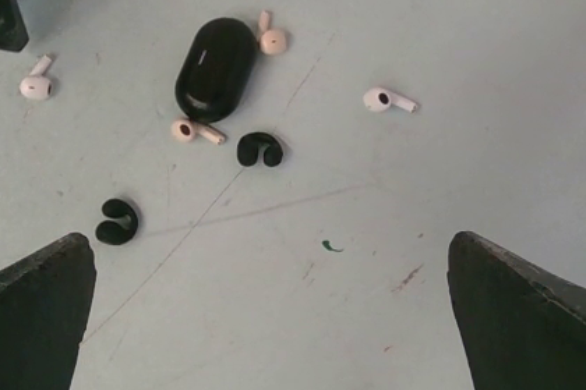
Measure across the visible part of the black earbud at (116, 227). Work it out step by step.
Actual size ≈ 2.5 cm
Edges: (112, 244), (124, 201)
Size in pixels = sqrt((124 - 112)^2 + (244 - 201)^2) = 45 px
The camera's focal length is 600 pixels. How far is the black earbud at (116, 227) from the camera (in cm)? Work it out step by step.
Depth = focal length * actual size / size in pixels = 600 * 2.5 / 45 = 33.3 cm
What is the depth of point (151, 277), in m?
0.340
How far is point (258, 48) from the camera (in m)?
0.377
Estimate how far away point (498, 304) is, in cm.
11.5
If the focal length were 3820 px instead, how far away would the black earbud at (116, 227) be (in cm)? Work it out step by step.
Depth = focal length * actual size / size in pixels = 3820 * 2.5 / 45 = 212.2 cm
